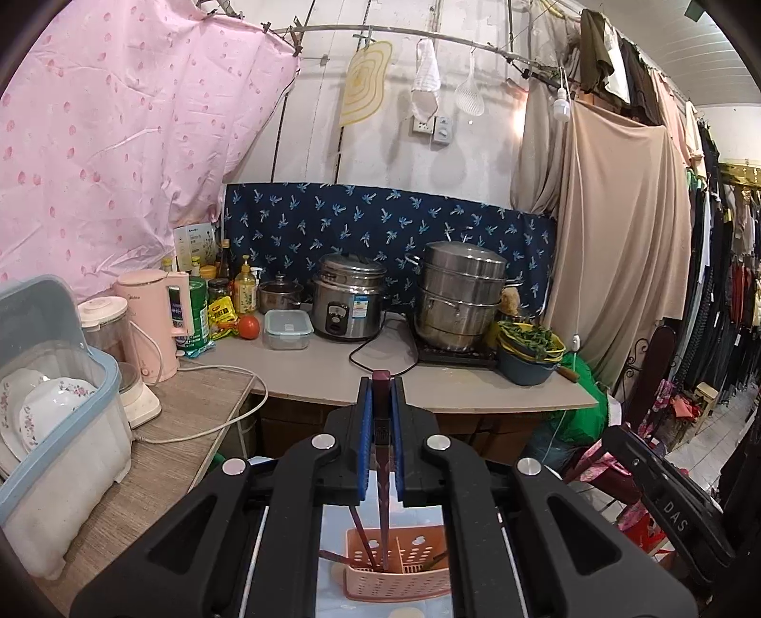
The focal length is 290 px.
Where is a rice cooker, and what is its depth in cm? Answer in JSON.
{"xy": [347, 307], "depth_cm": 91.7}
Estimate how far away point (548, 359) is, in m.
0.773
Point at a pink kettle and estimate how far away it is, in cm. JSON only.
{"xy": [143, 288], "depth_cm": 46.4}
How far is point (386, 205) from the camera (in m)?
1.098
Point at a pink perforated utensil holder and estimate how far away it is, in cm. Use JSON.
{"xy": [410, 545], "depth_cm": 28.4}
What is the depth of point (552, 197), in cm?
108.5
